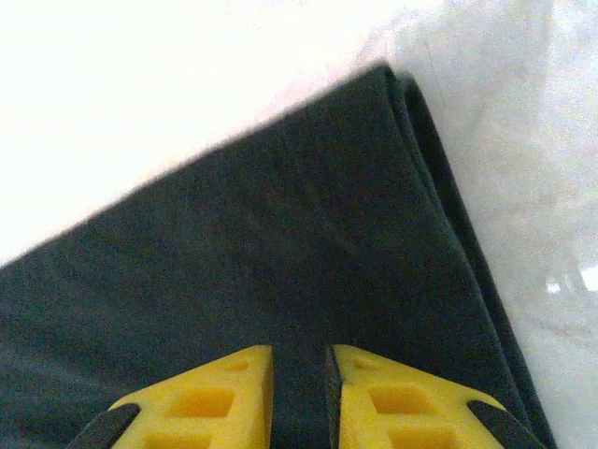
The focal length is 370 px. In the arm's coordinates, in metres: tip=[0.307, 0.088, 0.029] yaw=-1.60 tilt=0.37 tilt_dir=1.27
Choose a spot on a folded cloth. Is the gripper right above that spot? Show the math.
Folded cloth: pixel (280, 253)
Where the gripper would land: (316, 334)
Gap right in the image ≈ -0.012 m
Gap up in the image ≈ 0.023 m
Image right, in the arm's axes = (cos(yaw), sin(yaw)) = (cos(-1.60), sin(-1.60)) = (-0.029, -1.000)
Image up, in the arm's axes = (-sin(yaw), cos(yaw)) = (1.000, -0.029)
Move = gap right × image right + gap up × image up = -0.012 × (-0.029, -1.000) + 0.023 × (1.000, -0.029) = (0.023, 0.011) m
New position = tip + move = (0.307, 0.088) + (0.023, 0.011) = (0.330, 0.099) m
Distance to move = √(0.023² + 0.011²) = 0.025 m
Lined up (within 0.02 m)? 0.025 ≥ 0.02, so no
